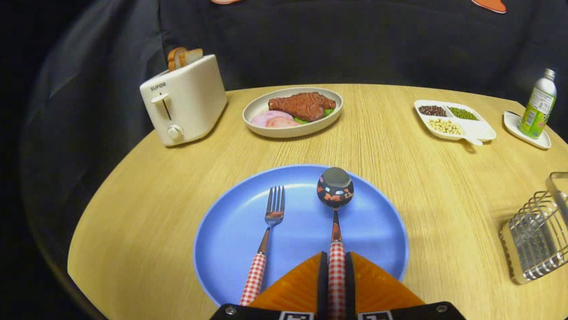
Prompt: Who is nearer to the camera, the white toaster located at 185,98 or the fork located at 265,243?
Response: the fork

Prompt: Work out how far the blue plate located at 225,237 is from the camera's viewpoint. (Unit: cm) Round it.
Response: around 22 cm

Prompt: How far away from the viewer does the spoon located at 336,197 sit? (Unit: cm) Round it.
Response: around 18 cm

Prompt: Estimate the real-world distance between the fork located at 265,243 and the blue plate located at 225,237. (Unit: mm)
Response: around 54 mm

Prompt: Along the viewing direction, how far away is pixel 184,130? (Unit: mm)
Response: around 400 mm

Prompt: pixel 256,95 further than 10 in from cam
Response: yes

